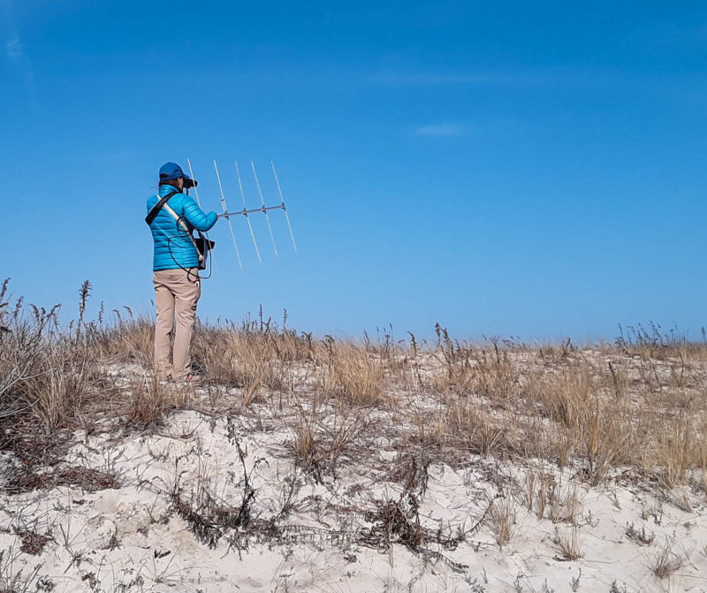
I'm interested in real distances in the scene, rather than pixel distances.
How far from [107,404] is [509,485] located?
12.4 ft

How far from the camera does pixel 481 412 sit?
620 cm

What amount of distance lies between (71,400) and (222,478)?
1800 millimetres

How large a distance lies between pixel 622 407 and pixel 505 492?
2.07 m

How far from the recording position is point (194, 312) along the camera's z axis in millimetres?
7238

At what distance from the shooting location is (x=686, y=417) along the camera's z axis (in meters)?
6.72

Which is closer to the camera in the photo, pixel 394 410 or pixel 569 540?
pixel 569 540

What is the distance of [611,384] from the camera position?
26.8 ft

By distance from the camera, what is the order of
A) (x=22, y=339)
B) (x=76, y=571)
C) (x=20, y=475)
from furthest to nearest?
(x=22, y=339) → (x=20, y=475) → (x=76, y=571)

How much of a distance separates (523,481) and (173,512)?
9.38ft

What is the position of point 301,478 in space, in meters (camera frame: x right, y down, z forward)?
(-0.42, 1.49, 5.05)

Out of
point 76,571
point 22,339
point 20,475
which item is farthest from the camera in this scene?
point 22,339

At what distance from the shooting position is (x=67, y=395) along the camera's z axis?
5758 millimetres

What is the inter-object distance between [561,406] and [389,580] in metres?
3.51

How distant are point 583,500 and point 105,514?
12.4ft

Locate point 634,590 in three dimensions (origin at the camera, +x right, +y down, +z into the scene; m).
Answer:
(1.92, 2.00, 4.21)

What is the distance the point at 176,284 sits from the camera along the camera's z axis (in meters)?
7.12

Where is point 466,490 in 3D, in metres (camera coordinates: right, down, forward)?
(0.94, 1.63, 5.18)

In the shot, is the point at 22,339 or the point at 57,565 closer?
the point at 57,565

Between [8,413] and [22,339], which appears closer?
[8,413]

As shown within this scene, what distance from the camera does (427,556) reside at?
4.36m

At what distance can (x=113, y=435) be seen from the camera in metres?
5.43

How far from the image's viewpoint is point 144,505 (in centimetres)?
457
